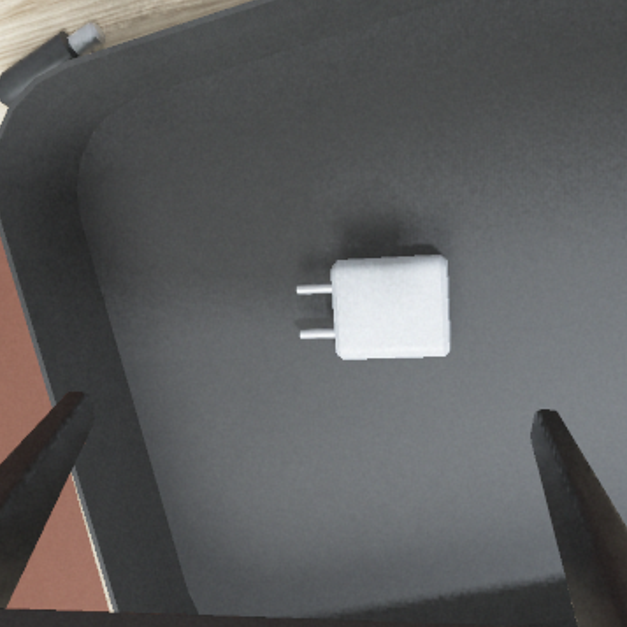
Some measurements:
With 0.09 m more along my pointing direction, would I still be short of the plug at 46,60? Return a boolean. true
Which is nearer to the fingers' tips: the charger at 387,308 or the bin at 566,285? charger
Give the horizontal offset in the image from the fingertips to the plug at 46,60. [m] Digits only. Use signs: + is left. +0.122
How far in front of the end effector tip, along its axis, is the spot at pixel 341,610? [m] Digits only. 0.088
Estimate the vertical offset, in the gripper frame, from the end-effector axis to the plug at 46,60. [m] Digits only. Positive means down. -0.056
